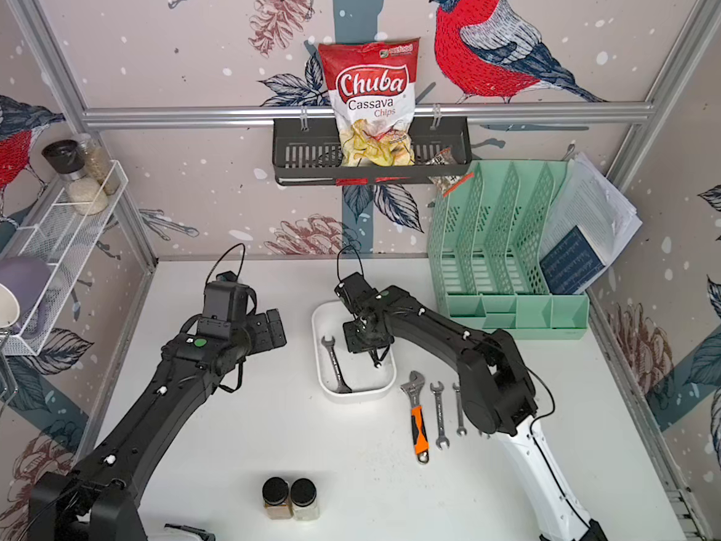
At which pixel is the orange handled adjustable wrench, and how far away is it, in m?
(417, 419), 0.923 m
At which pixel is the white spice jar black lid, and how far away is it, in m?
(304, 504), 0.736 m
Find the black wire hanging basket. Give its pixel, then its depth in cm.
(306, 151), 96.4 cm
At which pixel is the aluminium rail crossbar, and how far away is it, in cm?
(574, 114), 95.1 cm
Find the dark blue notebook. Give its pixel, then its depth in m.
(572, 262), 1.042 m
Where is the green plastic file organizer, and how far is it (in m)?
(490, 278), 1.182 m
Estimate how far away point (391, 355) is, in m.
0.956
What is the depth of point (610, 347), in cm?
109.9
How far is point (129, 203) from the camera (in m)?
1.124
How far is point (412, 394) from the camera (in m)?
0.962
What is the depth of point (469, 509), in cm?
83.0
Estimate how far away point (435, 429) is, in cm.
92.2
